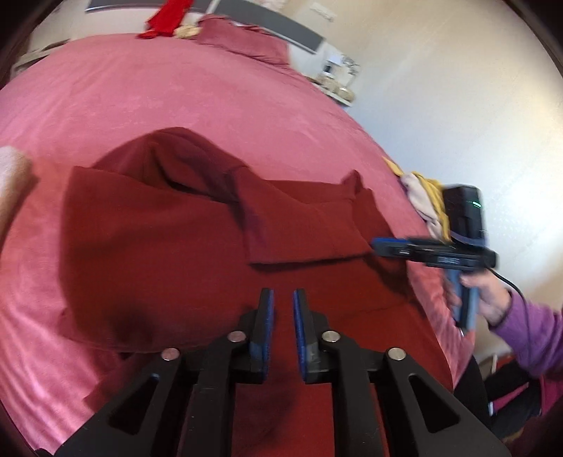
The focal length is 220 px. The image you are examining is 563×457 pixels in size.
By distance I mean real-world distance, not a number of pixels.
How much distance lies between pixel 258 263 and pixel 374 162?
53.8 centimetres

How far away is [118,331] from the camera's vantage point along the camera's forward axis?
0.277 ft

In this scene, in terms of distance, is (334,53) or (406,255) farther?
(334,53)

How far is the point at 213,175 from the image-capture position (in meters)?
0.157

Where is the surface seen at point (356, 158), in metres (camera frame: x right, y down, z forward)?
(0.185, -0.190, 0.485)

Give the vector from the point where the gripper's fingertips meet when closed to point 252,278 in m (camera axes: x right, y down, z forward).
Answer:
(-0.020, -0.005, 0.017)

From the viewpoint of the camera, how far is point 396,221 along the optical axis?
0.395 m

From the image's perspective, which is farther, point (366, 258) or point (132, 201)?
point (366, 258)

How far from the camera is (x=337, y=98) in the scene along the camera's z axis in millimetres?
1551

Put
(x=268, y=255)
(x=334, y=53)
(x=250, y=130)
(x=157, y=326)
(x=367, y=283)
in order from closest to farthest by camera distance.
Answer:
1. (x=157, y=326)
2. (x=268, y=255)
3. (x=367, y=283)
4. (x=250, y=130)
5. (x=334, y=53)

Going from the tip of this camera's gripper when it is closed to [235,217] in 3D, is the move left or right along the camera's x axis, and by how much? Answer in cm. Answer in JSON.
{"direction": "left", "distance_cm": 3.5}

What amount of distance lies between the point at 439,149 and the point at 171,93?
1.596 m

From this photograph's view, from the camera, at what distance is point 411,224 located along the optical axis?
43.8 centimetres

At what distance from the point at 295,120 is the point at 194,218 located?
399mm

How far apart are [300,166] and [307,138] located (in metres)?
0.128

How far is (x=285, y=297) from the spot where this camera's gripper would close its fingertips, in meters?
0.024

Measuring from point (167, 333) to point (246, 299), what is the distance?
2.20 inches

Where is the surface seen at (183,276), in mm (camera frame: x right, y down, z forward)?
(-60, 25, 123)

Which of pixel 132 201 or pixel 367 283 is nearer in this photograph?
pixel 132 201

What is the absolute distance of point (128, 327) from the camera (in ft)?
0.293

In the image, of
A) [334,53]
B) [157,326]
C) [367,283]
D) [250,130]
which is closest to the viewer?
[157,326]

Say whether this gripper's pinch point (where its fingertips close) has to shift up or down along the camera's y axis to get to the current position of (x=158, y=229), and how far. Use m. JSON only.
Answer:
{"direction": "up", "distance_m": 0.039}

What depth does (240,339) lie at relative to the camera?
0.227 feet

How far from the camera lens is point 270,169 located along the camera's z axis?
0.902 feet

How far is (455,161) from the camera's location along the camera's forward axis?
3.447ft

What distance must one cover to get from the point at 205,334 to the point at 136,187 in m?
0.113

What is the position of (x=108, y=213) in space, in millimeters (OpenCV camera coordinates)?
(-115, -15, 109)
